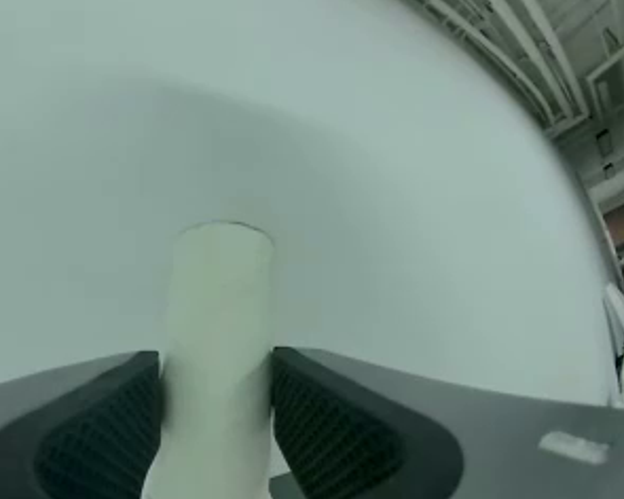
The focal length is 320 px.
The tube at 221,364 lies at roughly 12 cm from the camera.
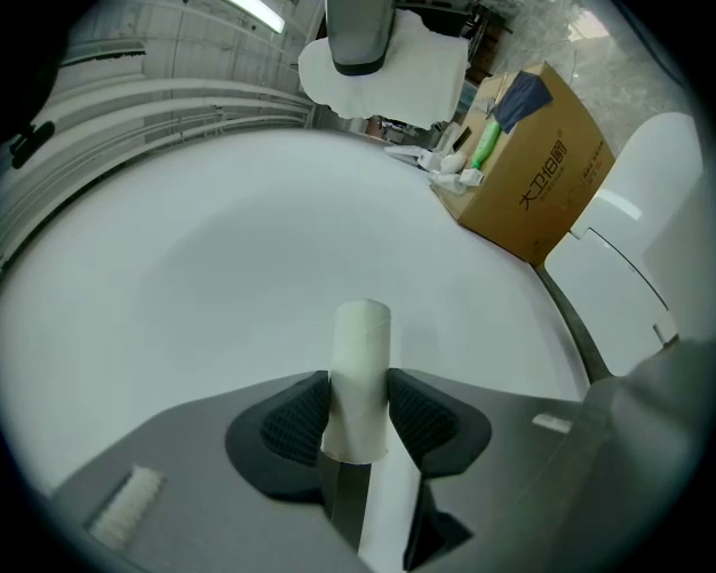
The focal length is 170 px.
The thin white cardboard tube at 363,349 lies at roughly 10 cm from the camera.
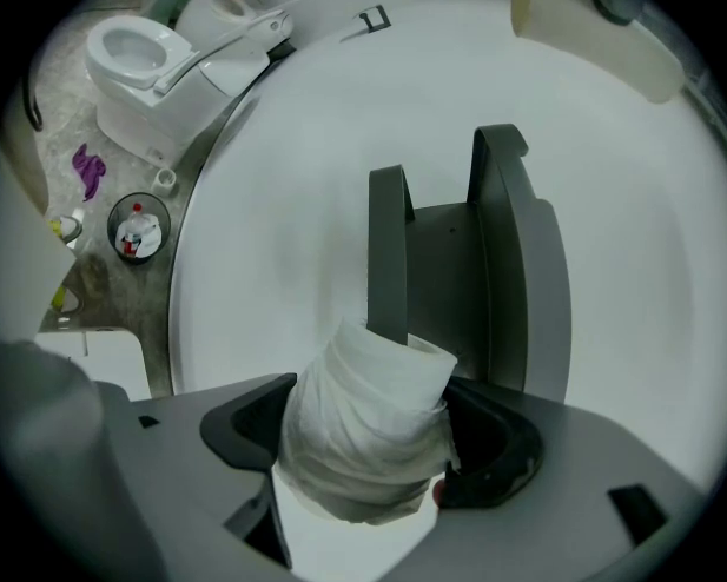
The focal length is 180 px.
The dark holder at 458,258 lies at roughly 15 cm from the camera.
